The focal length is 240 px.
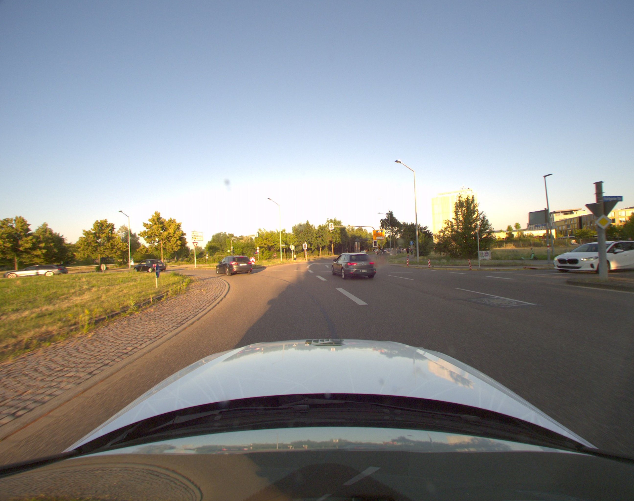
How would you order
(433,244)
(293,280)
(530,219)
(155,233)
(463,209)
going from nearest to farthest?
(293,280), (530,219), (463,209), (433,244), (155,233)

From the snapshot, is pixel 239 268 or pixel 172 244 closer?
pixel 239 268

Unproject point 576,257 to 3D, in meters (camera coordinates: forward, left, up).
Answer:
(12.12, -13.05, -0.44)

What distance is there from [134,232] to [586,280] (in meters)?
66.7

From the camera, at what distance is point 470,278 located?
11276mm

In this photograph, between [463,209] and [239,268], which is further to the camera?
[463,209]

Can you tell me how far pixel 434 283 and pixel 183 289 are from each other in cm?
1038

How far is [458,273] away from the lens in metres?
14.0

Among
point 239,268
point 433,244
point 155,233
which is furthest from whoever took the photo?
point 155,233

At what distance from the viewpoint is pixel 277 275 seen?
16.6 metres

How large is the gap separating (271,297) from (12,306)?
6.67 meters

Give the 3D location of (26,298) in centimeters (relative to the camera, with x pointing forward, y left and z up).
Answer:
(737, 918, -152)

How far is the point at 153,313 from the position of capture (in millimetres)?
5829

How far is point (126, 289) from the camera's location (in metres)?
9.17

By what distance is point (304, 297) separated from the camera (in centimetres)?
780

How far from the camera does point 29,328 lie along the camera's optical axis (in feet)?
14.3

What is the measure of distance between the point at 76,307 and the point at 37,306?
1235 millimetres

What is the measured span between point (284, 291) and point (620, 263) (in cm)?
1636

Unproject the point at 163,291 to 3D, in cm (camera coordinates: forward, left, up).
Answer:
(865, 576, -153)

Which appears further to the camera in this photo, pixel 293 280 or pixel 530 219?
pixel 530 219

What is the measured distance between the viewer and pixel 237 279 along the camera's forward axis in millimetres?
14332

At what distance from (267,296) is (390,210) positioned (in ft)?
180

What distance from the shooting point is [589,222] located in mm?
8980
